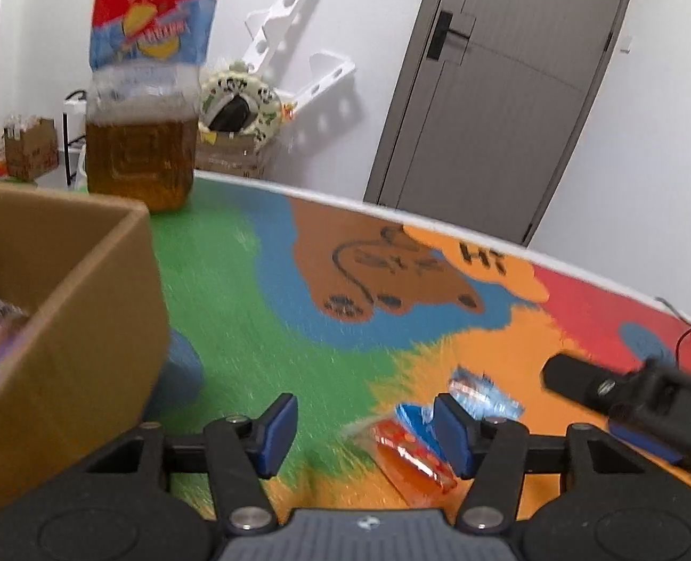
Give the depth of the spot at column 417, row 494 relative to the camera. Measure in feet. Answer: Around 0.5 feet.
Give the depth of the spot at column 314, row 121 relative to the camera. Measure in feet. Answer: Around 5.5 feet.
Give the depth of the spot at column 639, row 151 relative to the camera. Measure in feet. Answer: Around 3.5 feet.
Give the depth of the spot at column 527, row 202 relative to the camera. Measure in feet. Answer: Around 5.8 feet.
